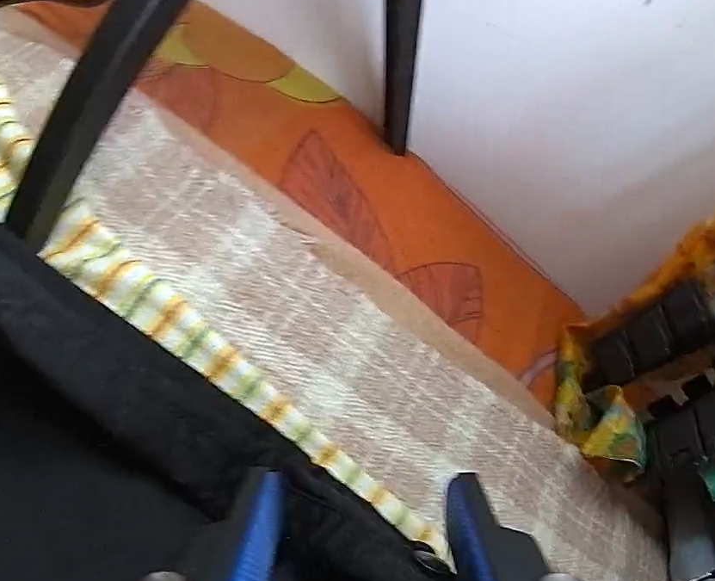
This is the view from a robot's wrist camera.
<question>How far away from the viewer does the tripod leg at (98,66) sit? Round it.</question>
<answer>0.11 m</answer>
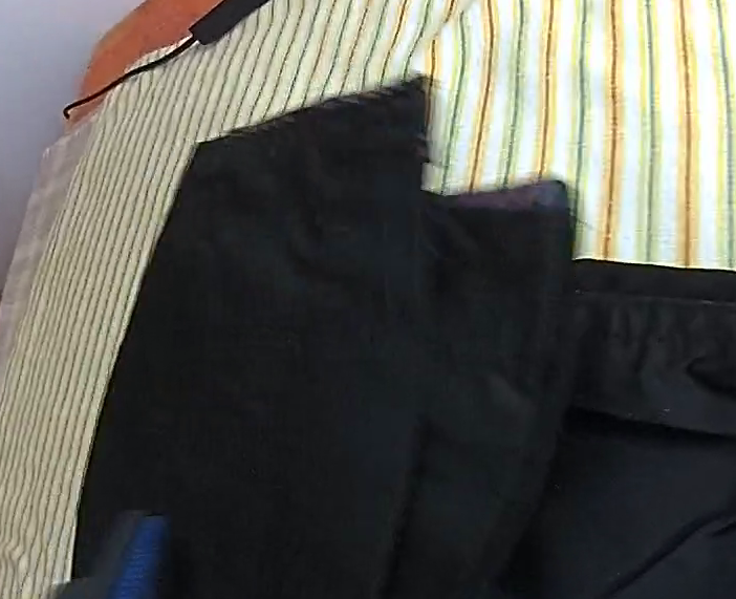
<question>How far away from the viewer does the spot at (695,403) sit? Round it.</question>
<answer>0.11 m</answer>
